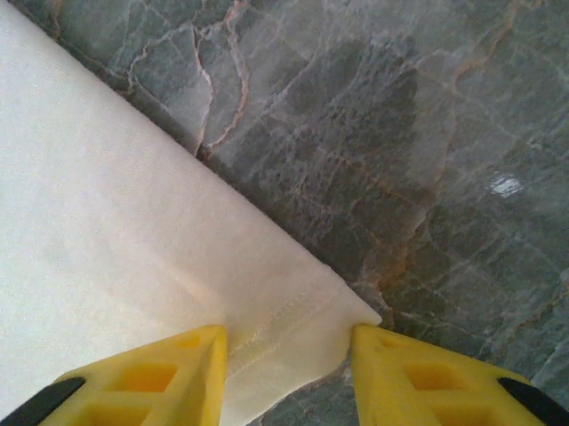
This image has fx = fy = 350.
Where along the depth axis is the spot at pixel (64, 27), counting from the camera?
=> 79 mm
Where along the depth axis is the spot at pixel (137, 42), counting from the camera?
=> 78 mm
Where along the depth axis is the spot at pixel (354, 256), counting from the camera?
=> 85 mm
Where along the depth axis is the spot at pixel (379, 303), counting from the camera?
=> 88 mm
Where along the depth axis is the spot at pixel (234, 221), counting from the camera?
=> 86 mm
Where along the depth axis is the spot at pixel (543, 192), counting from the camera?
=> 74 mm
